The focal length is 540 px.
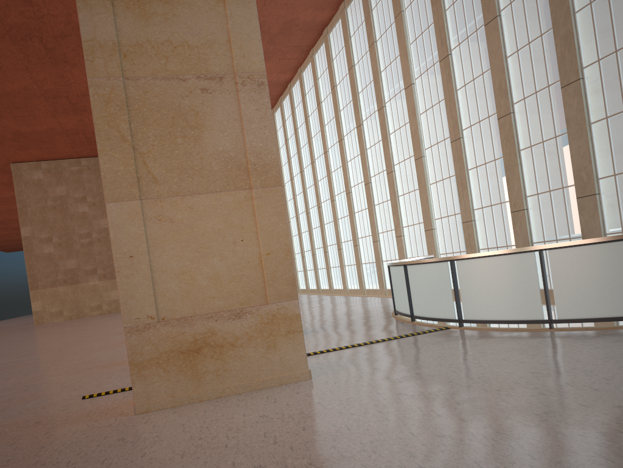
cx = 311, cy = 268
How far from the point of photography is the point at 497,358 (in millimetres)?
9245

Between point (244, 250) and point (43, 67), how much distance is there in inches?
1298

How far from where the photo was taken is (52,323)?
5410cm

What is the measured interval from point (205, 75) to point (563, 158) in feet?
42.1

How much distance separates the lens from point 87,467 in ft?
21.2

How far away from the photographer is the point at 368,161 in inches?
1261

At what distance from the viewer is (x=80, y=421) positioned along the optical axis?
8.95m

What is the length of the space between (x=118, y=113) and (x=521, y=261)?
8470mm

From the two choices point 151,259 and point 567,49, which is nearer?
point 151,259

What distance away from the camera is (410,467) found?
5.08 metres

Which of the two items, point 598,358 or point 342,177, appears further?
point 342,177

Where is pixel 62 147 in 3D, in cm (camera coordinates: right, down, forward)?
(-2496, -1219, 5406)

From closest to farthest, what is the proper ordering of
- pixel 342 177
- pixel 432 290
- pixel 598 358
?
pixel 598 358 < pixel 432 290 < pixel 342 177

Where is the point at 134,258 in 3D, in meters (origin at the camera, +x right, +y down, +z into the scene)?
(-2.94, -0.18, 8.97)

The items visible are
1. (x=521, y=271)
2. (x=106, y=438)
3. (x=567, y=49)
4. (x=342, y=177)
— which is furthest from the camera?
(x=342, y=177)

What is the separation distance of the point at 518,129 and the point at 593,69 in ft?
12.0

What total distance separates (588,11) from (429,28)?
9130 mm

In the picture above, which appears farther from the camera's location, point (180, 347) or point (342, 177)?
point (342, 177)

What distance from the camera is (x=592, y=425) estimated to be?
18.0 ft

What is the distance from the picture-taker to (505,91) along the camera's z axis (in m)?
19.4

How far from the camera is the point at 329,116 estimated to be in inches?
1471

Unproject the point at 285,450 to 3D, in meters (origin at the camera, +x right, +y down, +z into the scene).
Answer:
(-0.29, 2.04, 6.08)

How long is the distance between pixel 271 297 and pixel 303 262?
127ft
